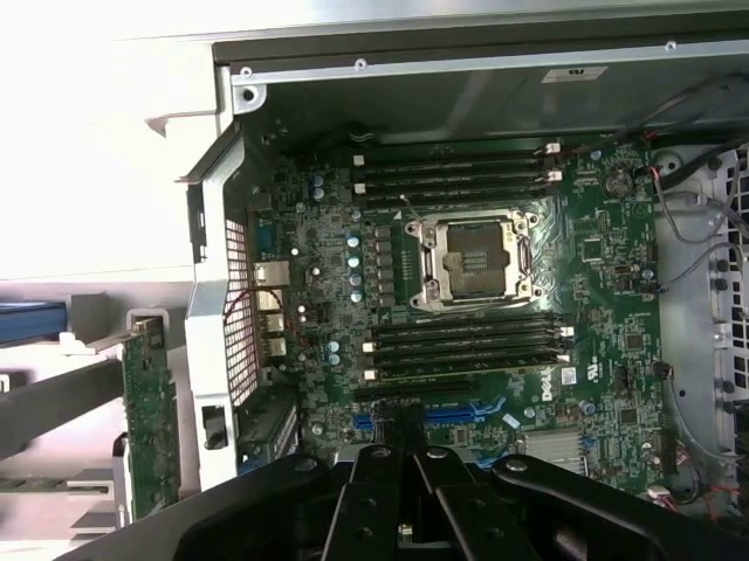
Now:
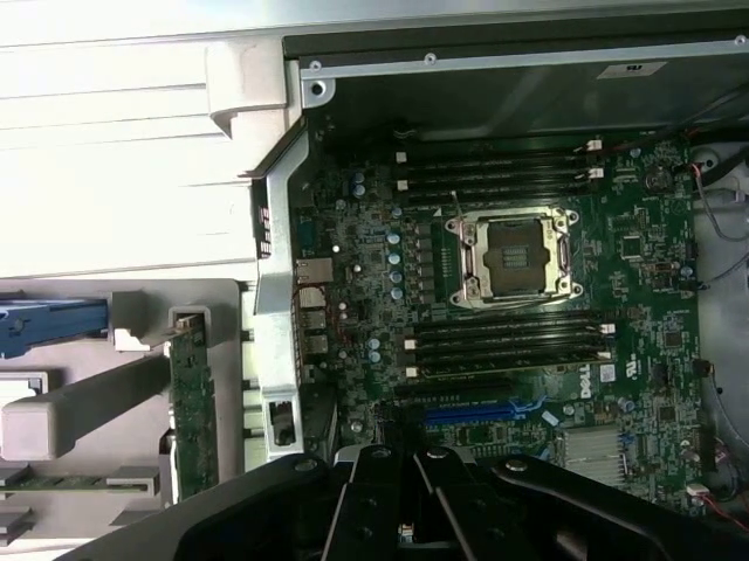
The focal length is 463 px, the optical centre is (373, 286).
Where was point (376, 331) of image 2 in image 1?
[336, 334]
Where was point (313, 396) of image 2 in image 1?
[269, 399]
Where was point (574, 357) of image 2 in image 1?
[533, 360]
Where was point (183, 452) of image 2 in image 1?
[137, 455]
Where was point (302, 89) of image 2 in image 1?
[233, 95]
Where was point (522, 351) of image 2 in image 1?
[483, 353]
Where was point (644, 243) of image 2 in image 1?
[605, 246]
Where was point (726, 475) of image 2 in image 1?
[687, 477]
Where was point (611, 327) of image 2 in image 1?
[570, 330]
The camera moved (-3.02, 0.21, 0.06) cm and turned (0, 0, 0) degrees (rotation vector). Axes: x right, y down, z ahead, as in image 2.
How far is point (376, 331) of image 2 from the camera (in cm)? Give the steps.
Same point in image 1: (336, 334)
Lens distortion: small
Corrected for the turn = (336, 334) rotated by (0, 0, 0) degrees = (336, 334)
Parallax in x = 336 − 376 = -40 px
Pixels from centre = 336 − 373 = -37 px
Depth = (focal length × move right − pixels from centre × move ahead) / parallax = (463 × (-3.02) − (-37) × 0.06) / (-40) = (-1398.26 − (-2.22)) / (-40) = -1396.04 / (-40) = 34.9 cm
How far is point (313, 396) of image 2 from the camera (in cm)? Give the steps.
Same point in image 1: (269, 399)
Lens distortion: small
Corrected for the turn = (269, 399) rotated by (0, 0, 0) degrees = (269, 399)
Parallax in x = 269 − 313 = -44 px
Pixels from centre = 269 − 373 = -104 px
Depth = (focal length × move right − pixels from centre × move ahead) / parallax = (463 × (-3.02) − (-104) × 0.06) / (-44) = (-1398.26 − (-6.24)) / (-44) = -1392.02 / (-44) = 31.6 cm
